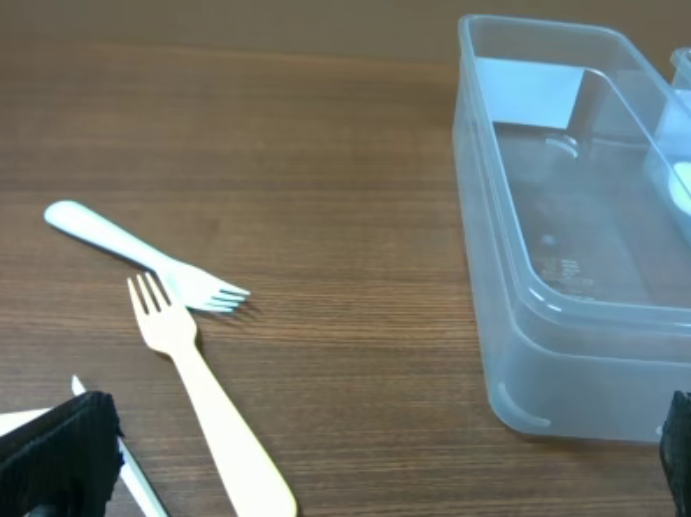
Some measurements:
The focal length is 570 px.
**Question:** Which edge of the image, right or left, is the gripper closer to than the cream fork located at <255, 482> is? Answer in JSON.
**Answer:** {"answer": "right"}

**Question:** If pixel rows were numbered from the bottom of the photo upward, which of the cream fork located at <255, 482> or the white plastic fork located at <207, 295> would sit on a higher-numbered row? Answer in JSON.
**Answer:** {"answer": "the white plastic fork"}

**Question:** If you had to nudge the white plastic fork located at <207, 295> out of the gripper's reach, which direction, left or right, in the camera frame would you nudge it? Answer in JSON.
**Answer:** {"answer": "left"}

**Question:** Which way must the camera pan, left or right, for the white plastic fork located at <207, 295> to leave the frame without ever passing the middle? Answer in JSON.
**Answer:** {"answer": "right"}

**Question:** If the screen darkens row by row starting at the bottom, which of the cream fork located at <255, 482> or the white plastic fork located at <207, 295> goes dark first? Answer in JSON.
**Answer:** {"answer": "the cream fork"}

